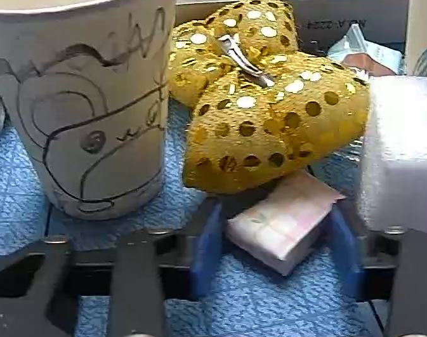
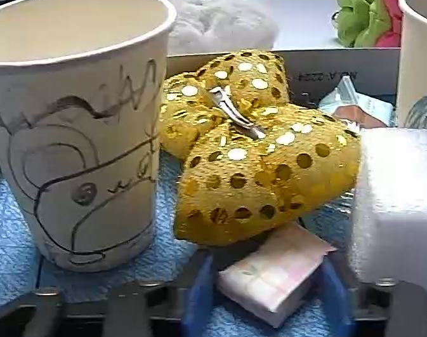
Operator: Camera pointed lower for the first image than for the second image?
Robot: yes
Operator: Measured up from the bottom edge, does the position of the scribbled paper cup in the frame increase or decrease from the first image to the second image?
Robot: decrease
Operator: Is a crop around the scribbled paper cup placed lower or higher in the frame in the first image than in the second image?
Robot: higher
